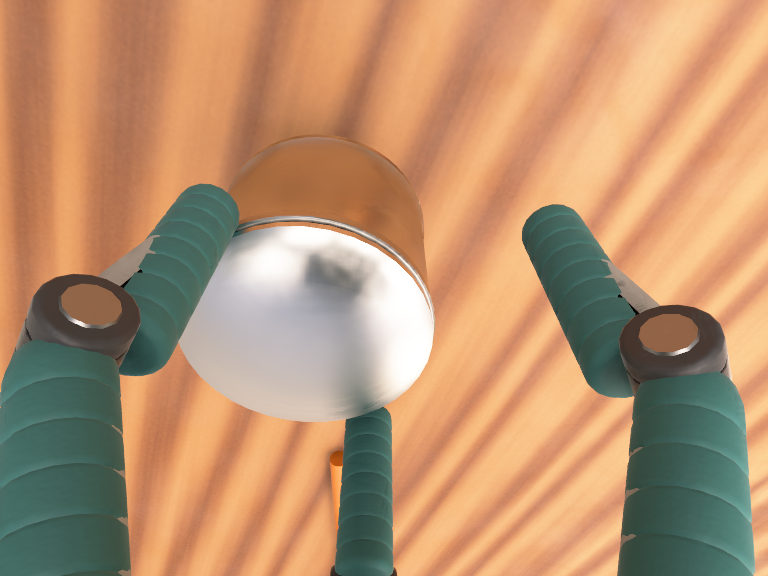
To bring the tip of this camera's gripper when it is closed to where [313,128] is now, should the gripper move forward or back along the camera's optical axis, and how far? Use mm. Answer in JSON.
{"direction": "forward", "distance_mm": 85}

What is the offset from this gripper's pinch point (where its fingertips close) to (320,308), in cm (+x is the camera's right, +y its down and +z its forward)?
(-1.3, -0.2, -0.3)

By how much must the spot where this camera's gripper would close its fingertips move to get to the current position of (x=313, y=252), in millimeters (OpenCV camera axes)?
(-14, -15, -11)

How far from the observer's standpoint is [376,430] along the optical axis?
15.0 cm

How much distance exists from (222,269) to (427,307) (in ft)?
0.162

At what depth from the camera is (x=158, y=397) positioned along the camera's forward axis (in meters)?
0.310

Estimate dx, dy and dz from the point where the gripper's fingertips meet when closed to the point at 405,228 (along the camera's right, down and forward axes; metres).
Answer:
(0.008, -0.022, 0.012)

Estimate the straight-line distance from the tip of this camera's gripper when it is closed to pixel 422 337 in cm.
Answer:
1.4

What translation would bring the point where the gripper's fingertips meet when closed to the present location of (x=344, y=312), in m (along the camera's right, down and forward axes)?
(-0.008, -0.001, -0.002)

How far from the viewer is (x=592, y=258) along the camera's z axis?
101 millimetres

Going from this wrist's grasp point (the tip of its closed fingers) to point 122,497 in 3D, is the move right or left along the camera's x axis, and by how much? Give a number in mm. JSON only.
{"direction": "left", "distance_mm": 29}

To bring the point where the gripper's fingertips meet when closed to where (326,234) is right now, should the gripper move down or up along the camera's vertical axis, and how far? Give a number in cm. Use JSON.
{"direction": "up", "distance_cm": 1.8}

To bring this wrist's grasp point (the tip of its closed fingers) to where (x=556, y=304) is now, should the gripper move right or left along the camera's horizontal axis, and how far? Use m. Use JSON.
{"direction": "right", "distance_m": 0.034}

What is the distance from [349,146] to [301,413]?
0.079 meters

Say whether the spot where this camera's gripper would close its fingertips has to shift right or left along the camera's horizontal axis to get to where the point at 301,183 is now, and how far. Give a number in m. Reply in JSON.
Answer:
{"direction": "left", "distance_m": 0.019}

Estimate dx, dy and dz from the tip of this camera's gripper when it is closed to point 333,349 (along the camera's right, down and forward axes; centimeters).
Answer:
(-1.1, 0.9, 0.5)

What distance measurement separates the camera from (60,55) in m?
0.199

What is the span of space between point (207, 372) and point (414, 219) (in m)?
0.072

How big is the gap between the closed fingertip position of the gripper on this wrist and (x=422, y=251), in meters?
0.029

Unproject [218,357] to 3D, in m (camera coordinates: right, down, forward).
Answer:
(-0.043, 0.018, 0.137)
